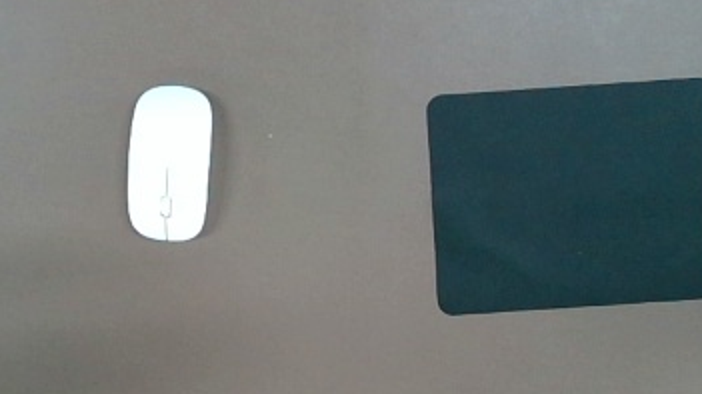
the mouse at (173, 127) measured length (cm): 11
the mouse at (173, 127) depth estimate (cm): 56
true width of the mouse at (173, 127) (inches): 2
